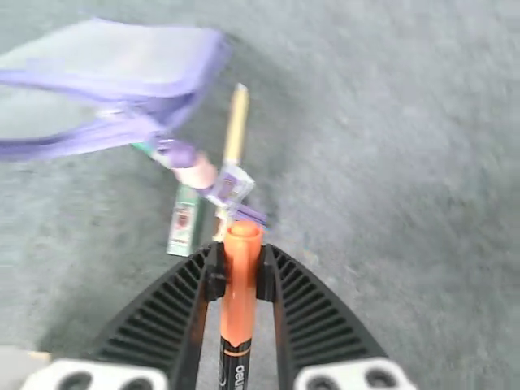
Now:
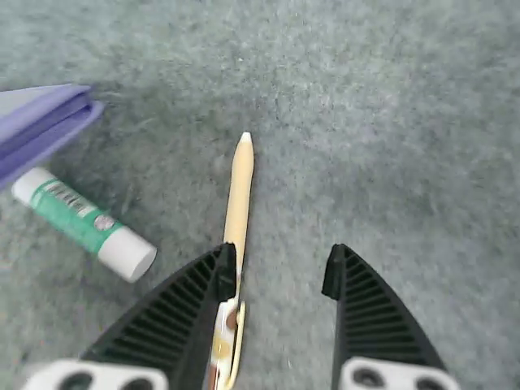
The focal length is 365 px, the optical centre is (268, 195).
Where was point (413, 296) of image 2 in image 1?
[340, 185]
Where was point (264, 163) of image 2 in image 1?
[253, 112]
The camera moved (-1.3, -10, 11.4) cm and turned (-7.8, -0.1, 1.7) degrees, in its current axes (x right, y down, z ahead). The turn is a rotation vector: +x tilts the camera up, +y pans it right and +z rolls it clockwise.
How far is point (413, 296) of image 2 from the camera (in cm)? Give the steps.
Same point in image 1: (340, 185)
Lens distortion: small
Corrected for the turn = (340, 185) rotated by (7.8, 0.1, -1.7) degrees = (341, 133)
Shift in y = 133 - 296 = -163 px
Pixels from centre = 133 - 195 = -62 px
Depth = (focal length × move down - pixels from centre × move ahead) / shift = (365 × (-10) - (-62) × 11.4) / (-163) = (-3650 - (-706.8)) / (-163) = -2943.2 / (-163) = 18.1 cm
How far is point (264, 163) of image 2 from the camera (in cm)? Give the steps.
Same point in image 1: (253, 112)
Lens distortion: small
Corrected for the turn = (253, 112) rotated by (7.8, 0.1, -1.7) degrees = (250, 58)
Shift in y = 58 - 163 = -105 px
Pixels from centre = 58 - 195 = -137 px
Depth = (focal length × move down - pixels from centre × move ahead) / shift = (365 × (-10) - (-137) × 11.4) / (-105) = (-3650 - (-1561.8)) / (-105) = -2088.2 / (-105) = 19.9 cm
